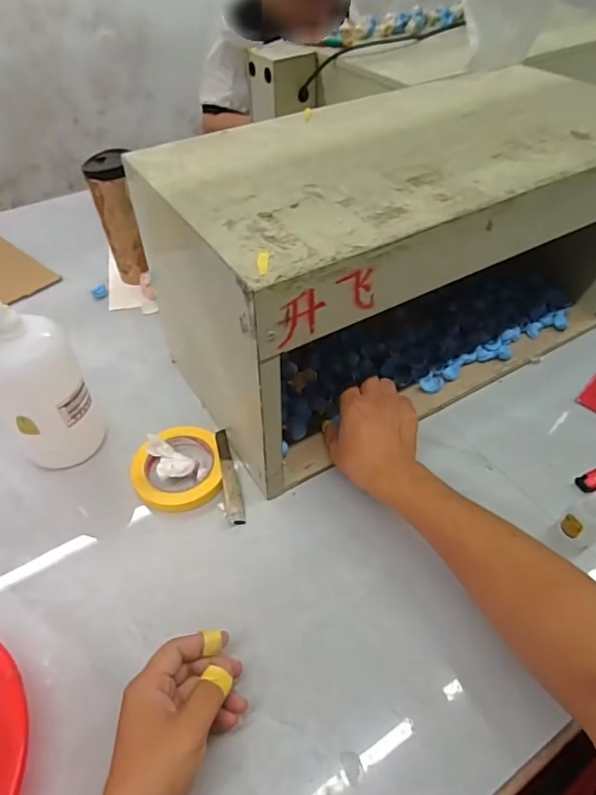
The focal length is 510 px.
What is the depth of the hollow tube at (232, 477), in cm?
58.5
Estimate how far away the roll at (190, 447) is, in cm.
59.0
